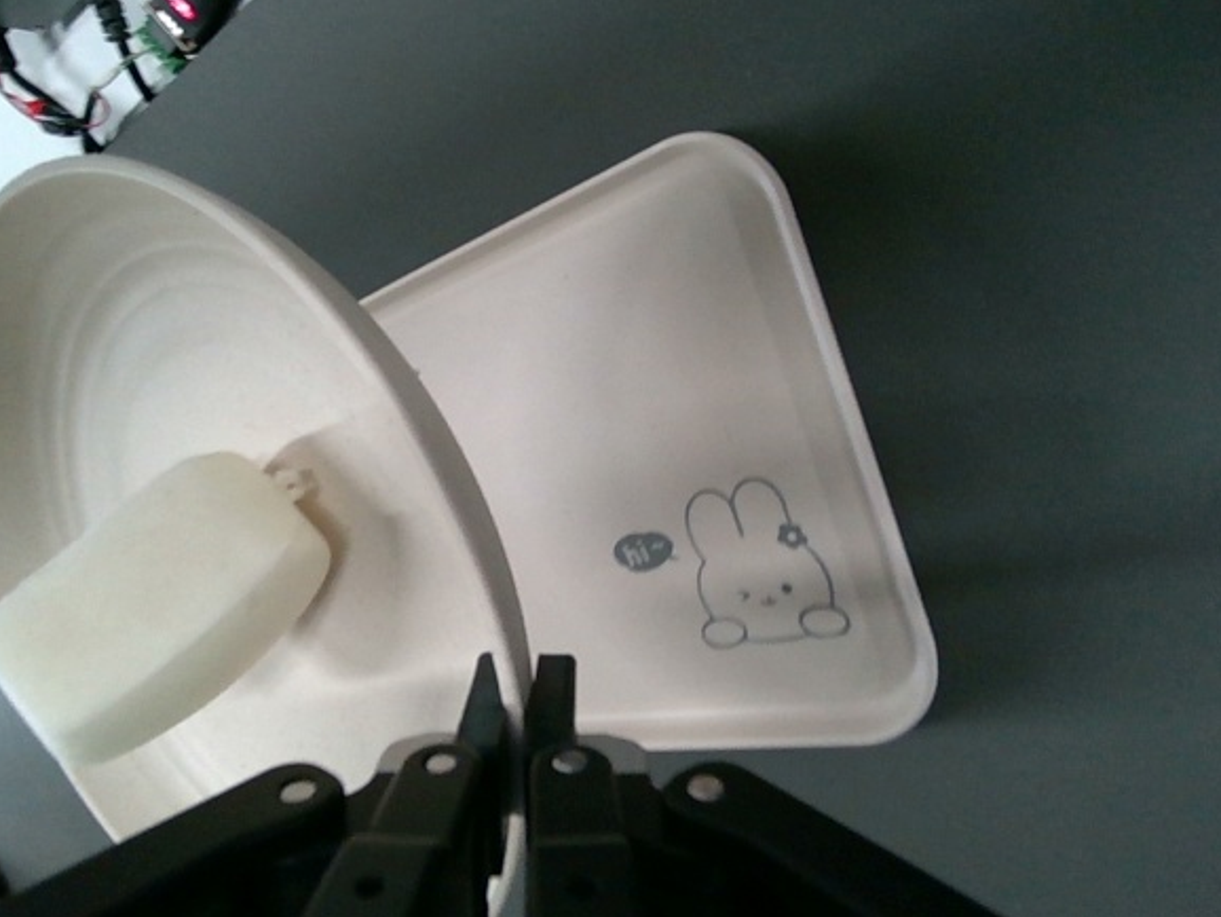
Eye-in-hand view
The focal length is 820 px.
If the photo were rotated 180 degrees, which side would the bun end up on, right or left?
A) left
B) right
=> B
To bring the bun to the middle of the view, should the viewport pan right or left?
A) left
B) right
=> A
